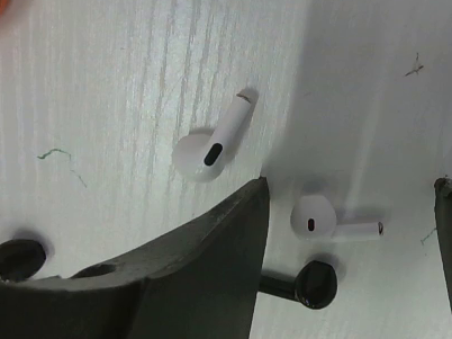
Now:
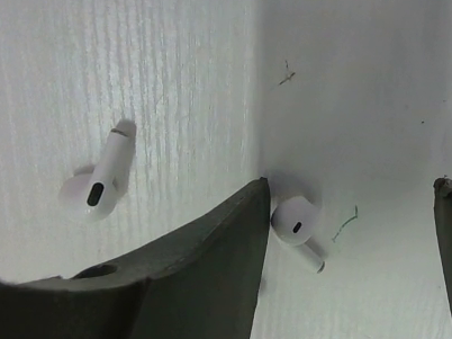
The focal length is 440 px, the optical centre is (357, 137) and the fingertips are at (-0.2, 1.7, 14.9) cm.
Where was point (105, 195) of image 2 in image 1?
[220, 156]
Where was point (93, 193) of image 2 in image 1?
[211, 153]
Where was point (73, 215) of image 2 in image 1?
[186, 173]
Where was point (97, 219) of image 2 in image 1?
[206, 179]
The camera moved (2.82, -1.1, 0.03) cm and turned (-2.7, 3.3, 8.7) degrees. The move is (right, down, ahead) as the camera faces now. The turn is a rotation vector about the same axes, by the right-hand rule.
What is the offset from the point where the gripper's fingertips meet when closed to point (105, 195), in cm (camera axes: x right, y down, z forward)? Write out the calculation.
In image 1: (220, 156)
Lens distortion: small
Corrected for the turn = (220, 156) rotated by (2.7, -3.3, -8.7) degrees = (195, 158)
Shift in x = 195 - 105 = 90 px
Pixels from centre = 195 - 357 = -162 px
Depth = (focal length * move right - pixels from centre * move ahead) / shift = (440 * 2.82 - (-162) * 0.03) / 90 = (1240.8 - (-4.86)) / 90 = 1245.66 / 90 = 13.8 cm
Right of the camera = (x - centre x) * depth / focal length = (105 - 357) * 13.8 / 440 = -7.9 cm
Down from the camera = (y - centre y) * depth / focal length = (195 - 137) * 13.8 / 440 = 1.8 cm
Offset = (right, down, depth) - fingertips = (-7.9, 1.8, 13.8) - (-0.2, 1.7, 14.9) = (-7.7, 0.1, -1.1) cm
Between the fingers? no
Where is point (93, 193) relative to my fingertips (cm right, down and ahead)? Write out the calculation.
In image 1: (211, 153)
Lens distortion: small
Corrected for the turn = (211, 153) rotated by (2.7, -3.3, -8.7) degrees = (185, 157)
Shift in x = 185 - 93 = 92 px
Pixels from centre = 185 - 357 = -172 px
Depth = (focal length * move right - pixels from centre * move ahead) / shift = (440 * 2.82 - (-172) * 0.03) / 92 = (1240.8 - (-5.16)) / 92 = 1245.96 / 92 = 13.5 cm
Right of the camera = (x - centre x) * depth / focal length = (93 - 357) * 13.5 / 440 = -8.1 cm
Down from the camera = (y - centre y) * depth / focal length = (193 - 137) * 13.5 / 440 = 1.7 cm
Offset = (right, down, depth) - fingertips = (-8.1, 1.7, 13.5) - (-0.2, 1.7, 14.9) = (-7.9, 0.0, -1.4) cm
Between the fingers? no
